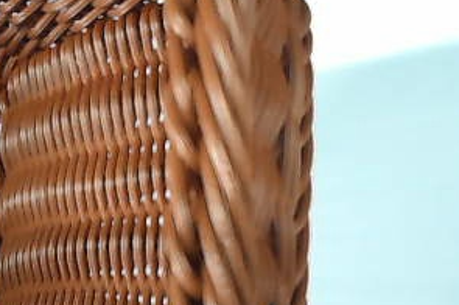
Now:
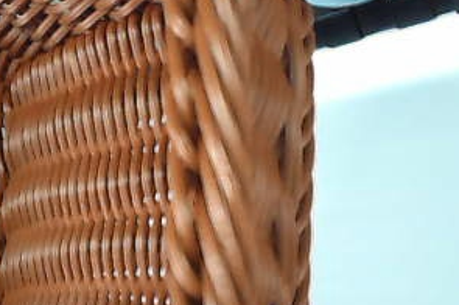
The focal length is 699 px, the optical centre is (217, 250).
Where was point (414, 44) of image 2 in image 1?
out of view
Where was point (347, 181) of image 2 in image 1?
out of view
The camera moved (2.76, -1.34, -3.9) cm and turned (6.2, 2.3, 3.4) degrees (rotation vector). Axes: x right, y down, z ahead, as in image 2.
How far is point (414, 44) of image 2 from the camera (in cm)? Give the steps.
Match in image 1: out of view, so can't triangulate
Depth: about 41.3 cm
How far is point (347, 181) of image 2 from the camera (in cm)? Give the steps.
Match in image 1: out of view, so can't triangulate
Depth: about 39.4 cm
